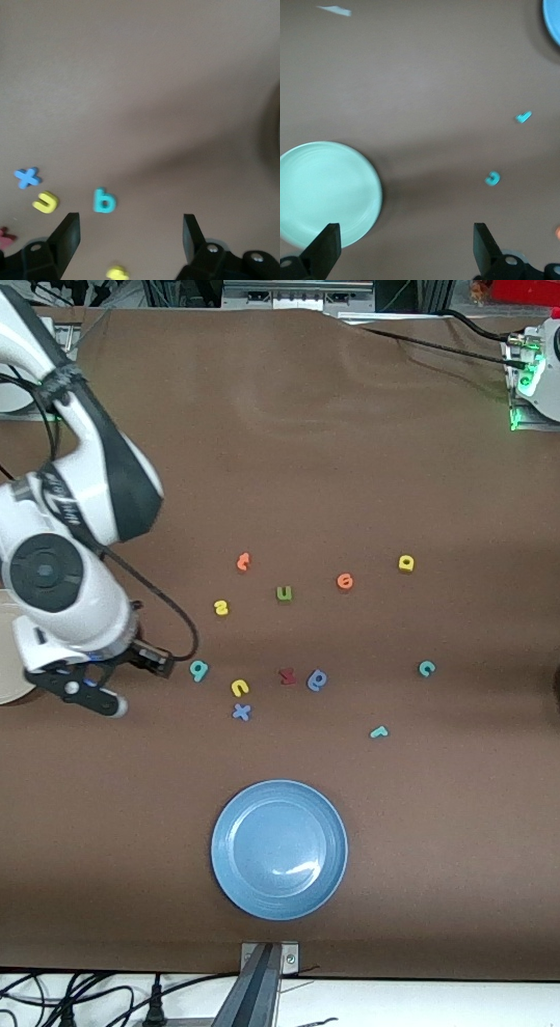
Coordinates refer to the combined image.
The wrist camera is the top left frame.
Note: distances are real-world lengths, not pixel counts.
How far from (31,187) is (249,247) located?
1.009ft

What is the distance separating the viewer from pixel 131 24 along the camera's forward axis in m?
0.26

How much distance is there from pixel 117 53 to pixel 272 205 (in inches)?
11.00

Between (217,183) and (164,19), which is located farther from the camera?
(217,183)

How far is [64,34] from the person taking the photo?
0.845 ft

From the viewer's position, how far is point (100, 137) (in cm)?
28.0

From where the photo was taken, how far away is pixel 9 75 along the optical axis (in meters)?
0.27

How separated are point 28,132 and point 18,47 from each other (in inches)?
3.85

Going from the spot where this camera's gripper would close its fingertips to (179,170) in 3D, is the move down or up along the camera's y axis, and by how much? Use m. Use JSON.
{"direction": "up", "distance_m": 0.021}

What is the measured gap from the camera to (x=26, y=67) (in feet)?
0.87

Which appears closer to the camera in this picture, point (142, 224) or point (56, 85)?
point (56, 85)

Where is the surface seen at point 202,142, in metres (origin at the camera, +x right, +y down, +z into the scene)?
(0.079, 0.003, 0.280)

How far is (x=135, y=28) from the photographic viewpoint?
25.5 cm

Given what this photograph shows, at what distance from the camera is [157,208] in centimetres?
29.8

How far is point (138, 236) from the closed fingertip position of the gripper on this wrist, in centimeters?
15.9

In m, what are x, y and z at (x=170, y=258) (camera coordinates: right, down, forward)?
(0.043, 0.166, 0.312)

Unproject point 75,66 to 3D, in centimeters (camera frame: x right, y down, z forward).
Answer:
(-7.5, -8.6, 26.4)

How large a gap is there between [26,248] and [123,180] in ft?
0.60

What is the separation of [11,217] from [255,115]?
1.114ft

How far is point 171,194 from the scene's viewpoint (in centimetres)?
29.4

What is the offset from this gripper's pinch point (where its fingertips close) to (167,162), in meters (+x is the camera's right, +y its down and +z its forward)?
(0.039, -0.032, 0.122)

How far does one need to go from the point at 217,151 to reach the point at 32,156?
231mm

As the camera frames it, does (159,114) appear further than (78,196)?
No

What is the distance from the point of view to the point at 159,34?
25.6 centimetres

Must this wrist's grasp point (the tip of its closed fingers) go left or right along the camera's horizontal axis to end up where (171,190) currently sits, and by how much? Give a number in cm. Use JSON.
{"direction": "right", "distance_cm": 4.6}
